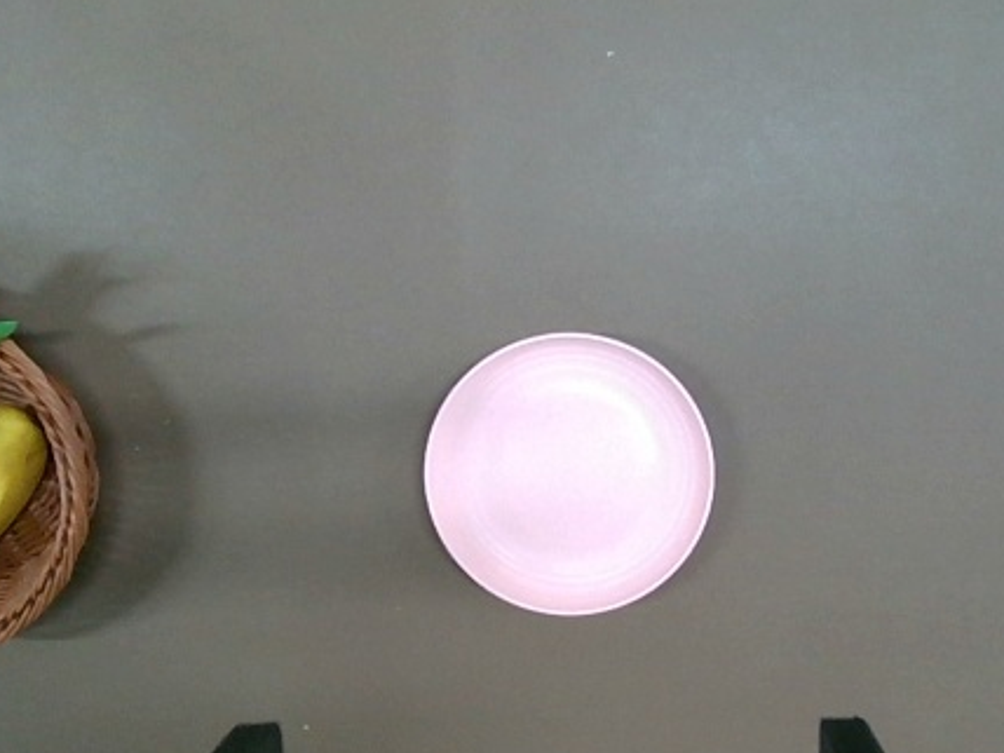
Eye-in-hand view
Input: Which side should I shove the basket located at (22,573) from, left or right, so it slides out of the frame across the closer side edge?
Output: right
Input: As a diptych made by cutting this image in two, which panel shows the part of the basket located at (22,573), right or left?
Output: left
